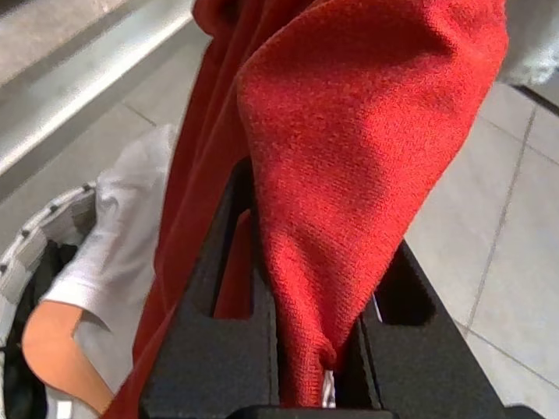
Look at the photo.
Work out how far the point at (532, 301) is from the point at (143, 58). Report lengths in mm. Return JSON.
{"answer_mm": 983}

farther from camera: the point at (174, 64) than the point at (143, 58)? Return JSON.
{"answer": true}

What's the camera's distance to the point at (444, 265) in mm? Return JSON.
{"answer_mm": 1120}

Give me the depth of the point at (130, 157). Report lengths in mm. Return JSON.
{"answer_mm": 585}

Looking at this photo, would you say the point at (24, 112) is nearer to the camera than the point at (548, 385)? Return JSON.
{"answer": true}

